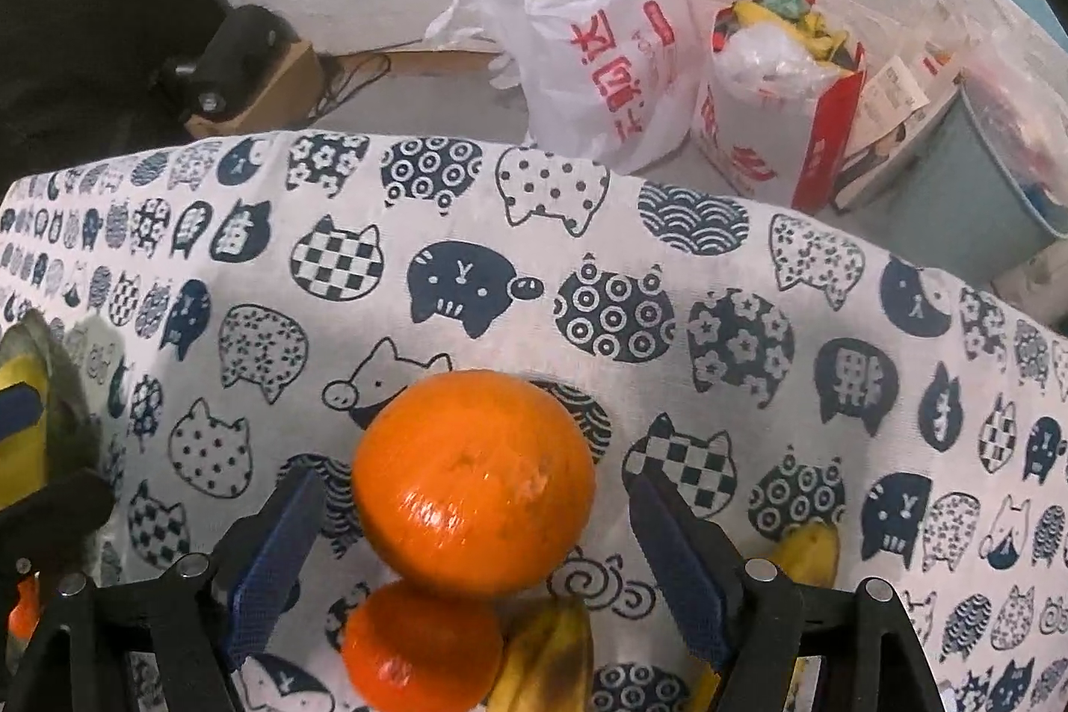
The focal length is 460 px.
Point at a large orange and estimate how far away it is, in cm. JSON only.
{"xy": [474, 482], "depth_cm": 10.0}
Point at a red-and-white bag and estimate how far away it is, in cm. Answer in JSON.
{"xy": [779, 118], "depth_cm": 32.6}
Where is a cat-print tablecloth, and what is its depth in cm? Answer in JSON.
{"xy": [644, 320], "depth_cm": 14.7}
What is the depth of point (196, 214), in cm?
19.9
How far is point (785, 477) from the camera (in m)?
0.13
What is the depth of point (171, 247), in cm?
20.4
